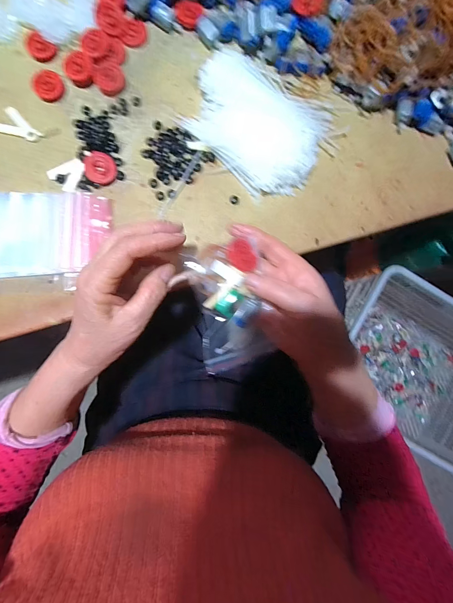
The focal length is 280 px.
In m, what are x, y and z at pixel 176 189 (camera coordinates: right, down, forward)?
(-0.057, -0.129, 0.320)

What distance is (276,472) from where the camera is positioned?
26.8 cm

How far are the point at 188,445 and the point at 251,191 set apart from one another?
28.5cm

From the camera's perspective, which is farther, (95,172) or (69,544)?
(95,172)

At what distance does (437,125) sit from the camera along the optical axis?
33.1 centimetres

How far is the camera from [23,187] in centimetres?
30.9

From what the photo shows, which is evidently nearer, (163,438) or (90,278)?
(90,278)

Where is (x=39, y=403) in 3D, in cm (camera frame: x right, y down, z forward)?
(-16.4, 8.9, 24.6)

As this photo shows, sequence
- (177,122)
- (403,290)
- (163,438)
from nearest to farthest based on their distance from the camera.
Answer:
(163,438)
(177,122)
(403,290)

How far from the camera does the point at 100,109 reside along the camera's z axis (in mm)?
318

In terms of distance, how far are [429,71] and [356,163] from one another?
0.107 metres

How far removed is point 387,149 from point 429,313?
792mm

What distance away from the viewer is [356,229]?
329 millimetres

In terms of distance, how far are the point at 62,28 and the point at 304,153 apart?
30.4 centimetres

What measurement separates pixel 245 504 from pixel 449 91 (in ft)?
1.528

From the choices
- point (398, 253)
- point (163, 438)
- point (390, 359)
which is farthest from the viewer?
point (390, 359)

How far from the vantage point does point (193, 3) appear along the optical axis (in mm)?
327

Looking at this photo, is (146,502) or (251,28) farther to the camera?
(251,28)

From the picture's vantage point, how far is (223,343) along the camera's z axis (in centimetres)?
25.8

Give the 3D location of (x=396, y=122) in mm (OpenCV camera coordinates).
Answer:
(206, -217, 339)

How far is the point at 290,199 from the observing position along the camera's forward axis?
33.0cm

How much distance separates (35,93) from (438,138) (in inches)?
18.73

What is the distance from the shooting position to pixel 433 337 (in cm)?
102.2
